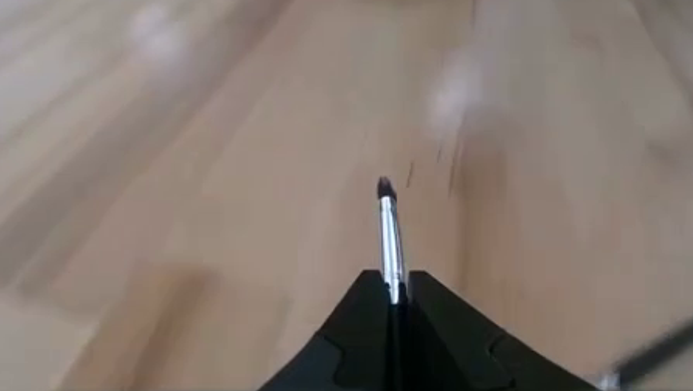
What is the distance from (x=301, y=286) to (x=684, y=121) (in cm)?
25.1

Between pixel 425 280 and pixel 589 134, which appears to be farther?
pixel 589 134

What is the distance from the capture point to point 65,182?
0.17 m

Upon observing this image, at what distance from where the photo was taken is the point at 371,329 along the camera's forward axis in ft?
0.25

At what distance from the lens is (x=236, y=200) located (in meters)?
0.17

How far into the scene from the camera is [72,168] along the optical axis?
17.3 centimetres

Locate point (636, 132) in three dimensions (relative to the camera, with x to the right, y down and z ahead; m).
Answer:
(0.152, -0.033, 0.261)

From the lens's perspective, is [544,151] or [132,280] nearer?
[132,280]

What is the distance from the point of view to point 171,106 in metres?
0.21

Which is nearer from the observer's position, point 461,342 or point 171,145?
point 461,342

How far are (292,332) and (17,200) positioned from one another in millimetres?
98

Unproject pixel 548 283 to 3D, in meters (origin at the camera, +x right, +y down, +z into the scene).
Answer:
(0.069, 0.030, 0.170)

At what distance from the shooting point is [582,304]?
16.5 cm

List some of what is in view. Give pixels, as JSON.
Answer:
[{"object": "thin dark makeup brush", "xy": [391, 238]}]

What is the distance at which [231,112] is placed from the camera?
213 millimetres

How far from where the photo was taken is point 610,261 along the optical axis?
0.601ft

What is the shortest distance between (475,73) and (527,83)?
0.03m

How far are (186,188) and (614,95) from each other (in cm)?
24.7
